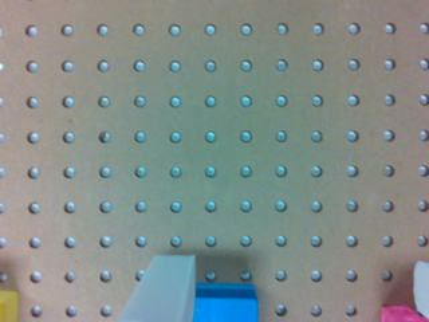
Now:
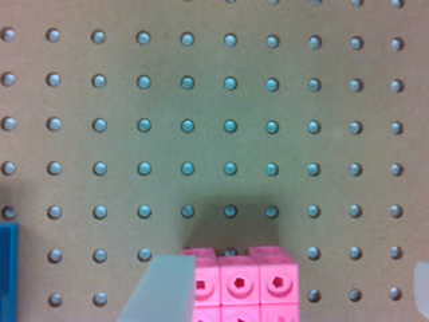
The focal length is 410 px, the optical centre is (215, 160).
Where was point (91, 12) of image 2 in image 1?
[310, 118]
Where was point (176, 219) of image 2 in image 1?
[379, 283]
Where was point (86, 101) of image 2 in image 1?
[306, 188]
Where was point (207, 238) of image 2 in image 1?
[404, 298]
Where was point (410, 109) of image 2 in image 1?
out of view
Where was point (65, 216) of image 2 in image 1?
[290, 280]
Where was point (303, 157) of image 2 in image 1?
out of view
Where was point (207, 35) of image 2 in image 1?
[404, 132]
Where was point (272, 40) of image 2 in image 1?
out of view
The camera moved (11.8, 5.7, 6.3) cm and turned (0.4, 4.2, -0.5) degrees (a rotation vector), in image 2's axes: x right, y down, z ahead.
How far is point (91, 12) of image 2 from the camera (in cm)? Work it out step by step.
In image 1: (310, 118)
Lens distortion: small
Without the rotation = (310, 118) rotated by (-0.4, -4.2, 0.5) degrees = (279, 122)
Parallax in x = 279 - 91 = 188 px
Pixels from centre = 279 - 215 = 64 px
Depth = (focal length * move right - pixels from centre * move ahead) / parallax = (410 * 11.8 - 64 * 6.3) / 188 = (4838 - 403.2) / 188 = 4434.8 / 188 = 23.6 cm
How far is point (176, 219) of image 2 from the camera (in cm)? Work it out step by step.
In image 1: (379, 283)
Lens distortion: small
Without the rotation = (379, 283) rotated by (-0.4, -4.2, 0.5) degrees = (344, 284)
Parallax in x = 344 - 176 = 168 px
Pixels from centre = 344 - 215 = 129 px
Depth = (focal length * move right - pixels from centre * move ahead) / parallax = (410 * 11.8 - 129 * 6.3) / 168 = (4838 - 812.7) / 168 = 4025.3 / 168 = 24.0 cm
